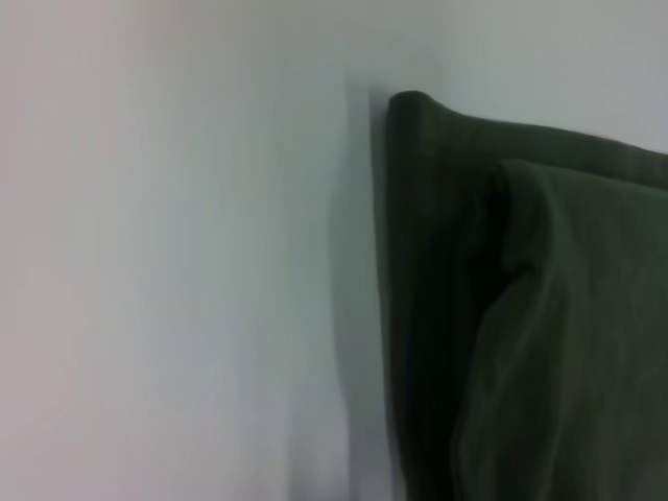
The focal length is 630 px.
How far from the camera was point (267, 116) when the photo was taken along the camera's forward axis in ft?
0.59

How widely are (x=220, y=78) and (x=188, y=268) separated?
0.172 feet

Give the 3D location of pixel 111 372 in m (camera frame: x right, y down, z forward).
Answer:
(-0.049, 0.027, 0.146)

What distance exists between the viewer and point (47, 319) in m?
0.14

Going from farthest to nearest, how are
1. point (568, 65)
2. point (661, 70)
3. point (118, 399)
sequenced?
point (661, 70) > point (568, 65) > point (118, 399)

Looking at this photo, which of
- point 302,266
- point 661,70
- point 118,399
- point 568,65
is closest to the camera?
point 118,399

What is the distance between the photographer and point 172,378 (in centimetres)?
15.4

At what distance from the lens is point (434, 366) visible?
0.20 m

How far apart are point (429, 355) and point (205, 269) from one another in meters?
0.08

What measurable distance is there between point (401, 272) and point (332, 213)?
0.096 feet

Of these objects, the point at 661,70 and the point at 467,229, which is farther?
the point at 661,70

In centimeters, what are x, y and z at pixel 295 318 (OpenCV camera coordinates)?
(-0.9, 1.8, 17.7)

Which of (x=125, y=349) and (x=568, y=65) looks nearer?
(x=125, y=349)

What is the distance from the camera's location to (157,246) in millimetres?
155

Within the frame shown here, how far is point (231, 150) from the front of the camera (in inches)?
6.71

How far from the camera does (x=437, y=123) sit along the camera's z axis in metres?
0.21

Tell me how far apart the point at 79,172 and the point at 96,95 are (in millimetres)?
19

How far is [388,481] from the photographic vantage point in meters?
0.19

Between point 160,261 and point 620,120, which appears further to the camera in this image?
point 620,120

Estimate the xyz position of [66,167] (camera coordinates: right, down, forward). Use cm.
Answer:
(-5.9, -2.0, 14.5)

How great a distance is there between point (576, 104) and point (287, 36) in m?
0.14

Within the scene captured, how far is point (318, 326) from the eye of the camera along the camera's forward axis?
0.595ft

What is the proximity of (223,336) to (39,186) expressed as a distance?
56mm
